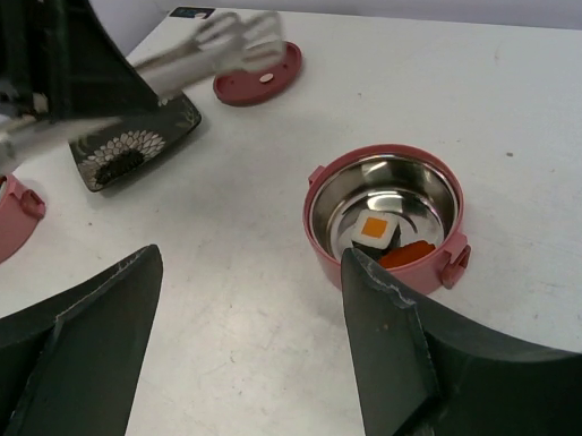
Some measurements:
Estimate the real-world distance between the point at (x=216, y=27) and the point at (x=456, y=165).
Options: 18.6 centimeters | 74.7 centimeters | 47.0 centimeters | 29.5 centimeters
29.5 centimeters
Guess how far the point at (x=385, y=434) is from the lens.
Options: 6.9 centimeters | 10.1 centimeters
10.1 centimeters
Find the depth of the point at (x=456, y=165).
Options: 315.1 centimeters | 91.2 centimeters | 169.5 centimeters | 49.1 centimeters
49.1 centimeters
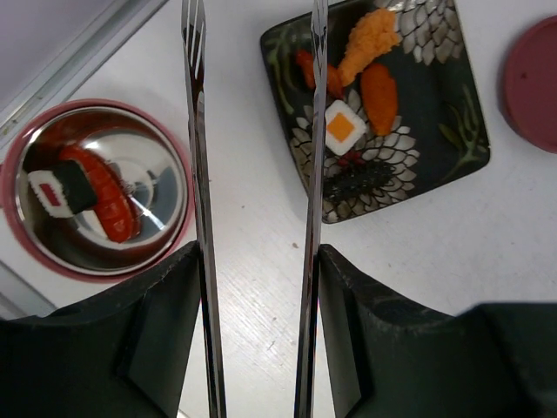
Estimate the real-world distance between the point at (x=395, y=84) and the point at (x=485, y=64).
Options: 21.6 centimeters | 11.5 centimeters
11.5 centimeters
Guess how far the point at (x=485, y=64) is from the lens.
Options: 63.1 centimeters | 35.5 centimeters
35.5 centimeters
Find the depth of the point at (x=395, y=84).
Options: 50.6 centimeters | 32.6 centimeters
32.6 centimeters
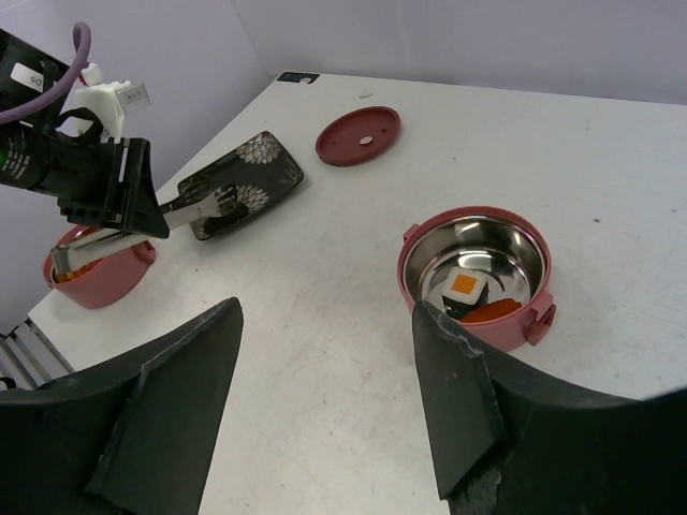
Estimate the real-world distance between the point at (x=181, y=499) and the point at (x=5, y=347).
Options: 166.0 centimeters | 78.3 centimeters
78.3 centimeters
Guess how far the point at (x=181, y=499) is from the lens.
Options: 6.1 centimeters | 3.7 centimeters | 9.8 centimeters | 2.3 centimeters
9.8 centimeters
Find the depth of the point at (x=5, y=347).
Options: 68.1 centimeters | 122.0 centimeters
68.1 centimeters
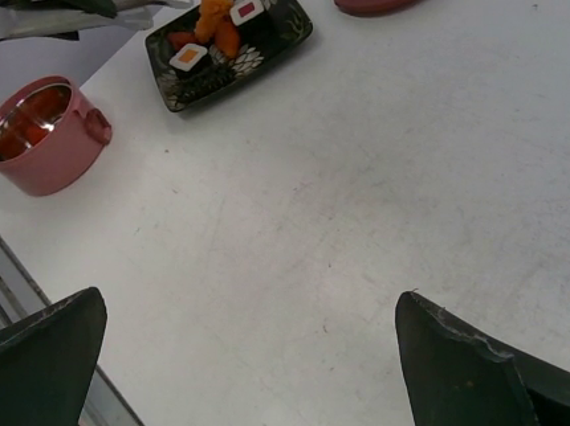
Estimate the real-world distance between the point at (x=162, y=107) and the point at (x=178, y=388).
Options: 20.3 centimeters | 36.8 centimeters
36.8 centimeters
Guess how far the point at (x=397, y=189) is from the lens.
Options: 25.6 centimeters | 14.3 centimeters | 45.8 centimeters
45.8 centimeters
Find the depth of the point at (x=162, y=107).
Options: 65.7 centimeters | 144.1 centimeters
65.7 centimeters
